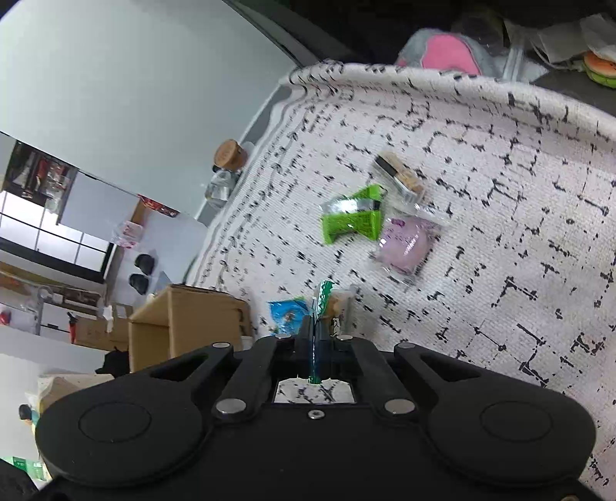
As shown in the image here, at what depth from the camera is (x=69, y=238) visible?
7.114 feet

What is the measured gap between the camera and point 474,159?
0.19m

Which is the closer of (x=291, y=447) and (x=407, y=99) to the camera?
(x=291, y=447)

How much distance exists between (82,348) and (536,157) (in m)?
2.14

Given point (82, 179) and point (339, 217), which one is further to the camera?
point (82, 179)

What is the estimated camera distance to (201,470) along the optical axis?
0.119 ft

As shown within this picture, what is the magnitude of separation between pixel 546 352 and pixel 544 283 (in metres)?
0.04

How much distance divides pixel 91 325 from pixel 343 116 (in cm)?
214.5

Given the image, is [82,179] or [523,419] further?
[82,179]

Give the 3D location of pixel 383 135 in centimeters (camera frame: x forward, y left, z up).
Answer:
(25.2, -6.3, 11.2)

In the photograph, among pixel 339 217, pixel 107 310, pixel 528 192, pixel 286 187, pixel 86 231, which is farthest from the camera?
pixel 86 231

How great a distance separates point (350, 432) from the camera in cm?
4.9

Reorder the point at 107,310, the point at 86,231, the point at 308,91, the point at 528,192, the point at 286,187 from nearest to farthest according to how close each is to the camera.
the point at 528,192 → the point at 286,187 → the point at 308,91 → the point at 107,310 → the point at 86,231

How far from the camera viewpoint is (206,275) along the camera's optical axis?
38.8cm

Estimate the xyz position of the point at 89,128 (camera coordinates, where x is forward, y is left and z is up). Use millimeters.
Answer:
(816, 928, 509)

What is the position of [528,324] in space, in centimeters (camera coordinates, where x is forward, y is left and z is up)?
(14.6, -13.7, -4.6)

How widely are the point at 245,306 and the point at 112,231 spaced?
8.115 feet

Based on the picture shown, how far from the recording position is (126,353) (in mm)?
1260

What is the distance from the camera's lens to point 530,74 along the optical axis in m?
0.18

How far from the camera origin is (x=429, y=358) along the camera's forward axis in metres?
0.08

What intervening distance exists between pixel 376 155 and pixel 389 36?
0.13m

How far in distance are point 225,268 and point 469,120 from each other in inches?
12.73

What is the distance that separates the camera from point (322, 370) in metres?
0.09
